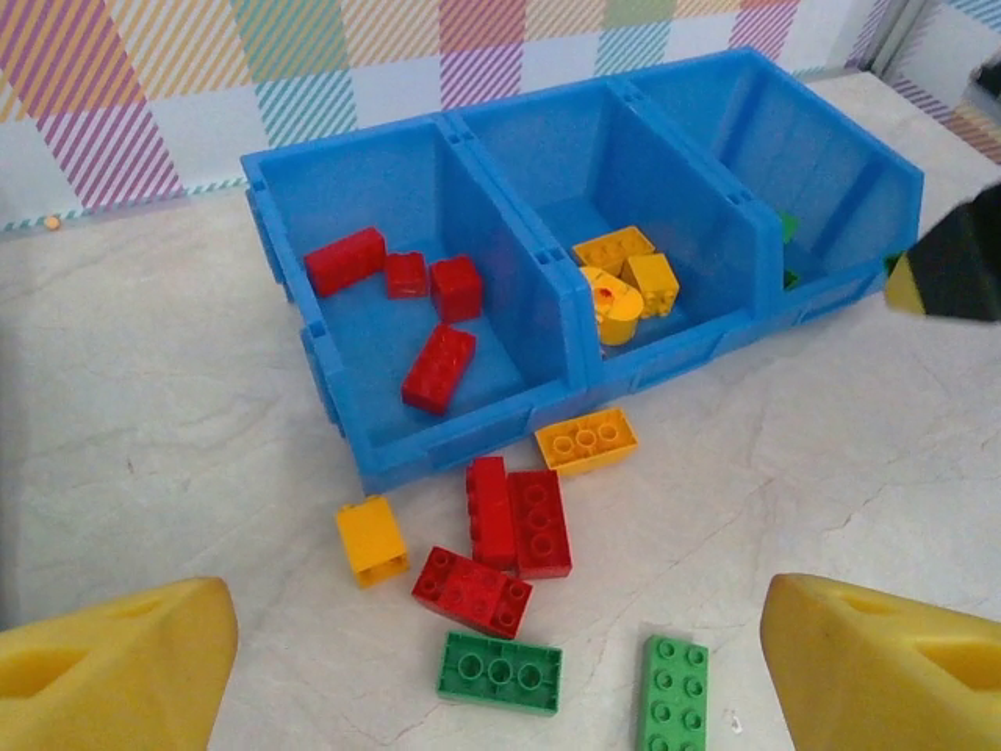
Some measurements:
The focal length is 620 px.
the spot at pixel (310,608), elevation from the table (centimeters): 0.0
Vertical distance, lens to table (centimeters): 37.6
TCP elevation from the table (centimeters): 28.0
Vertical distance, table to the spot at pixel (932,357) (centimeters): 0.0
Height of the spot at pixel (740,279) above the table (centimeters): 7.3
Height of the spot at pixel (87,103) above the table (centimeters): 8.4
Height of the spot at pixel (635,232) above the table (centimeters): 3.0
